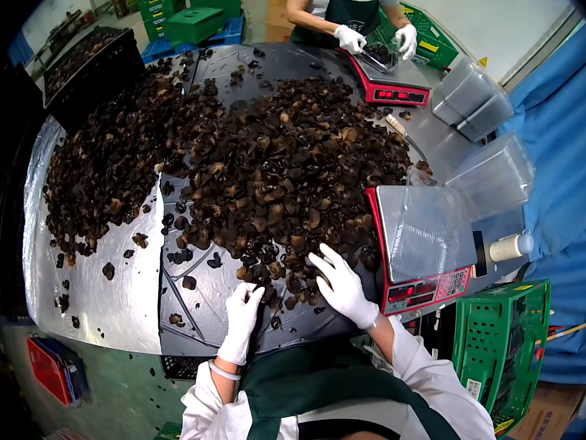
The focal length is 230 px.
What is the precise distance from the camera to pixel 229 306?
1.363 ft

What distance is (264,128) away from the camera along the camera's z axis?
0.535 meters

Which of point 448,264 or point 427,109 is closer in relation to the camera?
point 448,264

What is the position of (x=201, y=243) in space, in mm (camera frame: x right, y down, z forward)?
(-222, 55, 513)

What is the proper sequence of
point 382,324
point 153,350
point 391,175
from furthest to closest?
1. point 391,175
2. point 153,350
3. point 382,324

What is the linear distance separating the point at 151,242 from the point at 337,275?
0.470 m

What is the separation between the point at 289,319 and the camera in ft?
1.599

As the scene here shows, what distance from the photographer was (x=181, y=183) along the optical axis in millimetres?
557

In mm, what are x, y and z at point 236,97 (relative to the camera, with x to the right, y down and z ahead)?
(-189, -396, 641)

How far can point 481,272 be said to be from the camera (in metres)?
0.554

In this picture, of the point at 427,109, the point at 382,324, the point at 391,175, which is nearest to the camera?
the point at 382,324

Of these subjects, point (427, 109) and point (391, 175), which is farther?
point (427, 109)

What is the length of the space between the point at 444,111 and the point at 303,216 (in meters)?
0.760

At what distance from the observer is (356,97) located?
0.700 meters

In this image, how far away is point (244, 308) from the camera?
0.410m

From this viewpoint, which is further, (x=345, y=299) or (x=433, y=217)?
(x=433, y=217)

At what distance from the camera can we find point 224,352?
1.207ft

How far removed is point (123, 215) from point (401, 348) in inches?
28.80

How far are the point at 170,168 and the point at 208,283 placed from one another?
319 millimetres

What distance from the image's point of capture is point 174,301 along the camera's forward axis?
0.475 m

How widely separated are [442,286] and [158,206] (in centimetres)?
78.7

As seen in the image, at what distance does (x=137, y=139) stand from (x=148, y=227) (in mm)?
269

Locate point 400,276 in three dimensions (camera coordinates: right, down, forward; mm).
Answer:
(228, 121, 432)
